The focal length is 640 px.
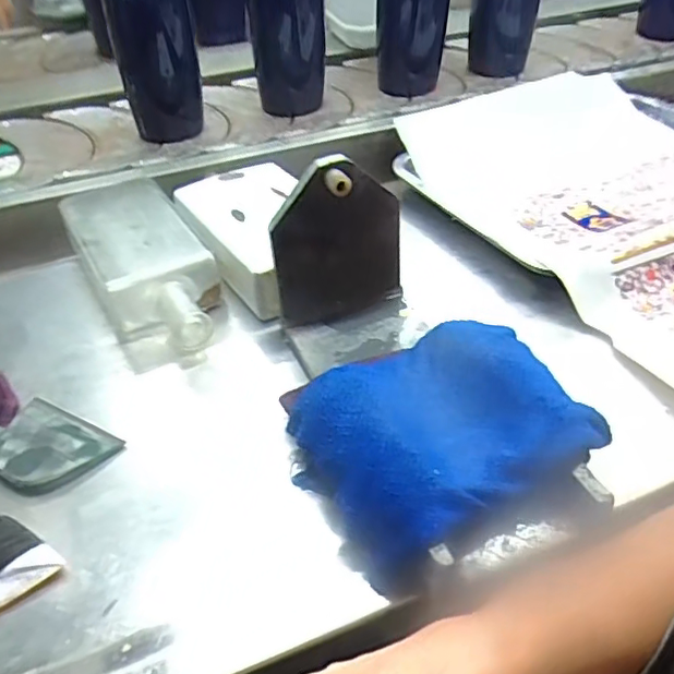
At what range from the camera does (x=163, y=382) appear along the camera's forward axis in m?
0.48

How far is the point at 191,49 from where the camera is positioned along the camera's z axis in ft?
2.21

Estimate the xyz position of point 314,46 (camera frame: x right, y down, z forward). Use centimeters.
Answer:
(-2.5, -32.5, 71.9)

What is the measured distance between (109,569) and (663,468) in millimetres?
360

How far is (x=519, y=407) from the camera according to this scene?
36.0 cm

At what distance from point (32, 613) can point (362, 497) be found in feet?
0.60

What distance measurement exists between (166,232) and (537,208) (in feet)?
1.13

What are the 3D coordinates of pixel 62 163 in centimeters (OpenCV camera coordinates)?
(-29.8, -18.9, 69.9)

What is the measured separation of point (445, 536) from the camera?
318mm

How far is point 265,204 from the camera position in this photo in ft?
1.86

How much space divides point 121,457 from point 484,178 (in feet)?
2.37

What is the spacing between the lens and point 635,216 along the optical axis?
58.9cm

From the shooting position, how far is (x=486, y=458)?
1.153 feet

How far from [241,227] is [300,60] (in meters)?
0.30

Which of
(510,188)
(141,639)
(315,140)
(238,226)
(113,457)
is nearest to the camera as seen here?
(141,639)

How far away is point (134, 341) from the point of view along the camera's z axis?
50.2 cm

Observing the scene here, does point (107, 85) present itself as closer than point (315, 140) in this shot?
No

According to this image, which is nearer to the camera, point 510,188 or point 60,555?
point 60,555

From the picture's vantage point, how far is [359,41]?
942mm

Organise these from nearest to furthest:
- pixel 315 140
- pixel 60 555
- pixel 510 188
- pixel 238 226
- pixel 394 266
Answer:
pixel 60 555
pixel 394 266
pixel 238 226
pixel 315 140
pixel 510 188

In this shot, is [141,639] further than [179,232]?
No

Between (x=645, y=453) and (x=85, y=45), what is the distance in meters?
0.95

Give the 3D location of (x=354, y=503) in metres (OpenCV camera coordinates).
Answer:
(0.009, 0.086, 0.333)
